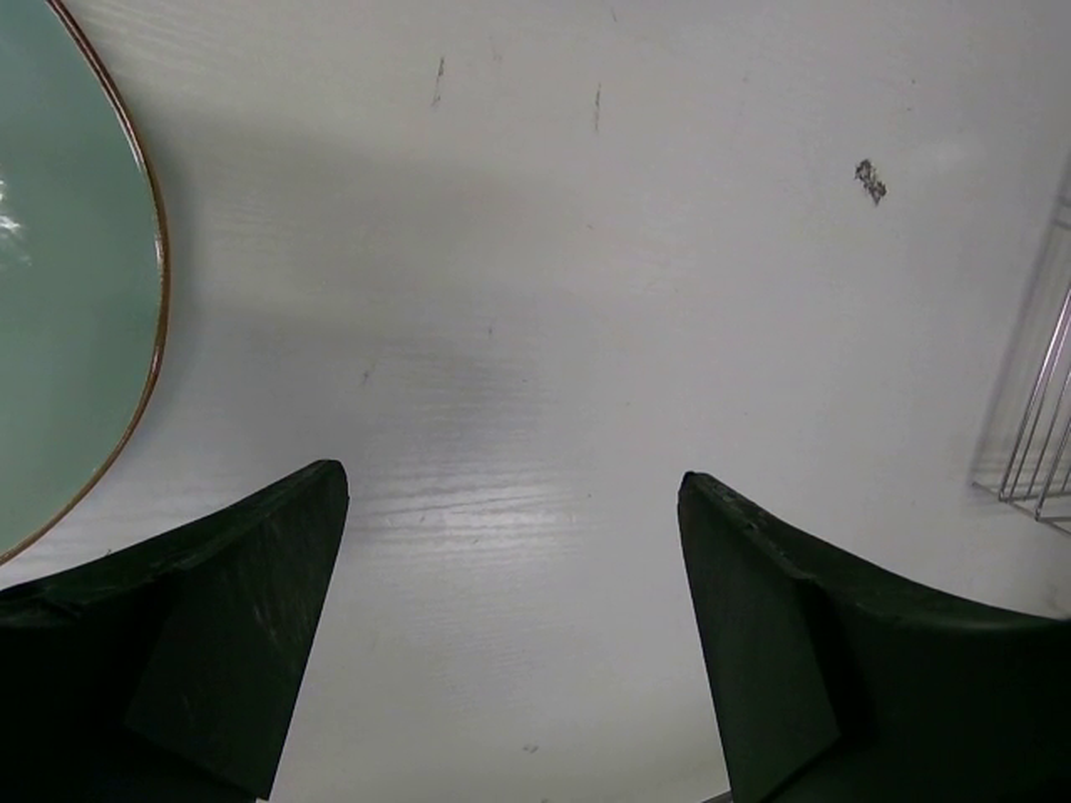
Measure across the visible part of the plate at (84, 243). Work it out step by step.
Physical span ≈ 11.7 cm
Edges: (84, 37), (84, 494)
Apparent span = 494 − 37 = 457 px
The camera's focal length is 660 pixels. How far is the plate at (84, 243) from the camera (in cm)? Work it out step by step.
Distance = focal length × physical span / apparent span = 660 × 11.7 / 457 = 16.9 cm
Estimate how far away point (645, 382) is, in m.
0.297
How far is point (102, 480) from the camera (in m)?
0.200
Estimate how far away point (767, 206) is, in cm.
30.6
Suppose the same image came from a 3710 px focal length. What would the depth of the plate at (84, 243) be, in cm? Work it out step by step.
Distance = focal length × physical span / apparent span = 3710 × 11.7 / 457 = 95.0 cm
